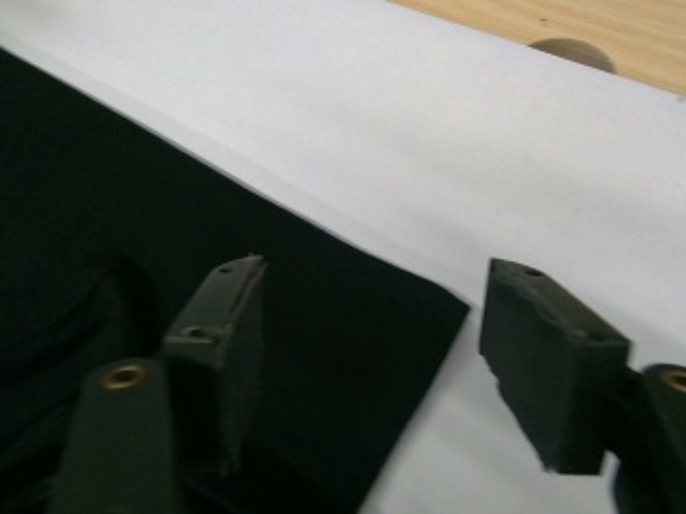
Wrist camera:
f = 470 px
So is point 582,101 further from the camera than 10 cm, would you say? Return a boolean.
True

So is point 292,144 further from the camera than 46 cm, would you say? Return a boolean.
False

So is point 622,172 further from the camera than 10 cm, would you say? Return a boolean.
True

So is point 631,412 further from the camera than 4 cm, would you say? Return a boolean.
True

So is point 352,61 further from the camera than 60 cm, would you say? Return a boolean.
False

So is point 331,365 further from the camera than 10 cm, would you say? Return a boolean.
True

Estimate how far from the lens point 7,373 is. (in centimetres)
17.9 cm.

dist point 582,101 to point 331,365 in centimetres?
15.4 cm.

